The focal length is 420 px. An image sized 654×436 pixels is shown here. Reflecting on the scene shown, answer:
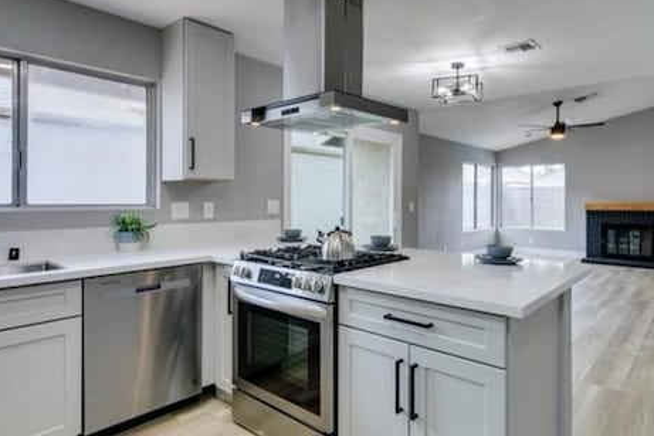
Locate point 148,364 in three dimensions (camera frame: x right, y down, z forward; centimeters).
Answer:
(-98, 80, 247)

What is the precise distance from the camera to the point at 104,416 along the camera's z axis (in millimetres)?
2326

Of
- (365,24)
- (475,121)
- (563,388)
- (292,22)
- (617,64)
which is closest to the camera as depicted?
(563,388)

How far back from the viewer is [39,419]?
2.13 m

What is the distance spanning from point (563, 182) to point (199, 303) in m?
8.88

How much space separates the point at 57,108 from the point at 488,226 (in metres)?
9.45

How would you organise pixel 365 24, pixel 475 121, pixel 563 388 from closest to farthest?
pixel 563 388 → pixel 365 24 → pixel 475 121

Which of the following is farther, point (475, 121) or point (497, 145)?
point (497, 145)

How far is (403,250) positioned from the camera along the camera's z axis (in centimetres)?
276

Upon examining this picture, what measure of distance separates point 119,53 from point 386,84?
8.21ft

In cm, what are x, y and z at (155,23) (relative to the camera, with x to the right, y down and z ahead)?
(-119, -137, 297)

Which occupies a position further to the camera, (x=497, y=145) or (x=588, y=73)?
(x=497, y=145)

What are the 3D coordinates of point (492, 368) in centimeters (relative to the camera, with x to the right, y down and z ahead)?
(58, 52, 144)

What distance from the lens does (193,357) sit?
268 centimetres

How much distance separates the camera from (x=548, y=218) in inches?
368

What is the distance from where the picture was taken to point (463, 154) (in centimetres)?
889

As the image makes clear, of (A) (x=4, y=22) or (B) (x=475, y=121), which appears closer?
(A) (x=4, y=22)

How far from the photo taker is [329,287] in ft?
6.35

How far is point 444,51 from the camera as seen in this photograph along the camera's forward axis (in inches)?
130

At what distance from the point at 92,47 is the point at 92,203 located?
1011mm

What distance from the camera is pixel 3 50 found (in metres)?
2.47

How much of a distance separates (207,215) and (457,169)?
6.63 m

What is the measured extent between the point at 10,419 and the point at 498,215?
397 inches
